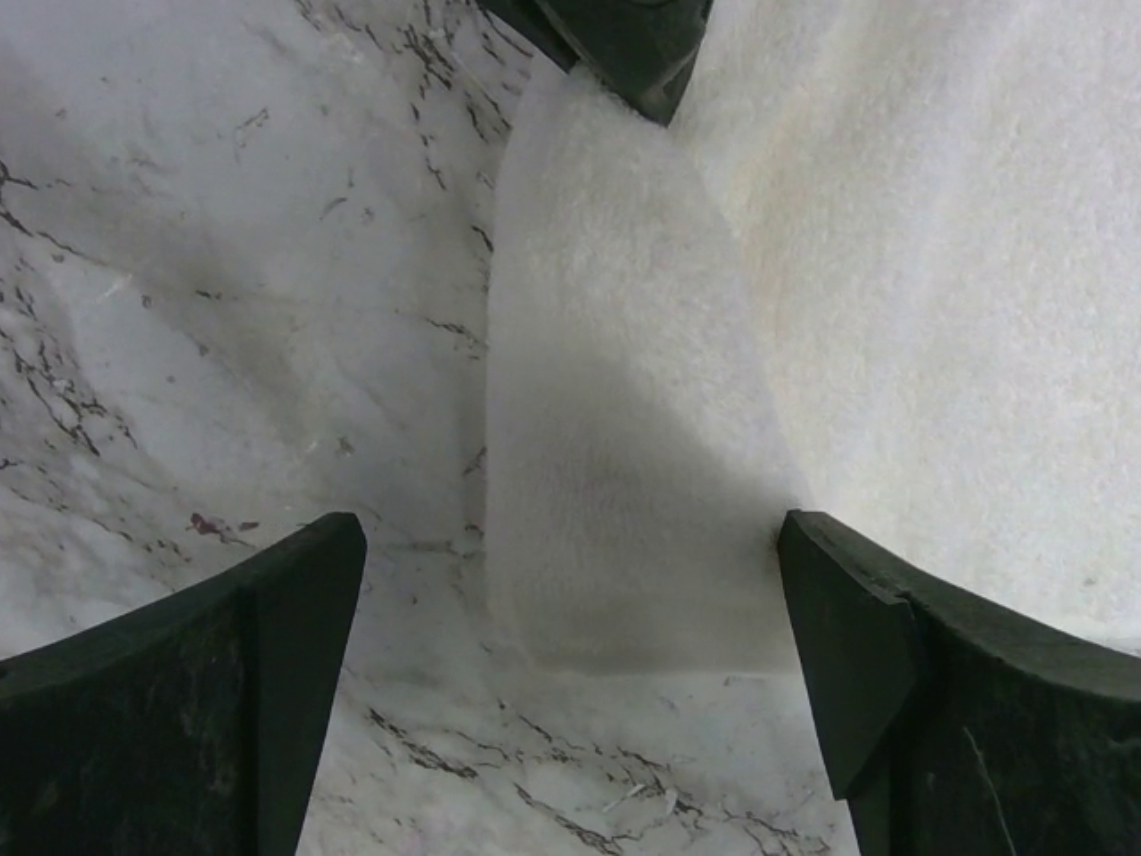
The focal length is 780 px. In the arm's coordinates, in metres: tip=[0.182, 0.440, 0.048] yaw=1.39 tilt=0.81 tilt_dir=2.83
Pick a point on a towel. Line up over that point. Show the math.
Towel: pixel (935, 302)
Where the gripper would land: (568, 519)
Offset right in the picture ~ 0.084 m
Offset up in the picture ~ 0.045 m
Picture right, in the arm's axes = (cos(yaw), sin(yaw)) = (cos(1.39), sin(1.39)) = (0.180, 0.984)
Picture up, in the arm's axes = (-sin(yaw), cos(yaw)) = (-0.984, 0.180)
Move = offset right * picture right + offset up * picture up = 0.084 * (0.180, 0.984) + 0.045 * (-0.984, 0.180) = (-0.029, 0.091) m
Goal = tip + move = (0.182, 0.440) + (-0.029, 0.091) = (0.153, 0.531) m
Length of the move = sqrt((-0.029)**2 + 0.091**2) = 0.096 m
Already lined up (within 0.02 m)? 0.096 >= 0.02, so no
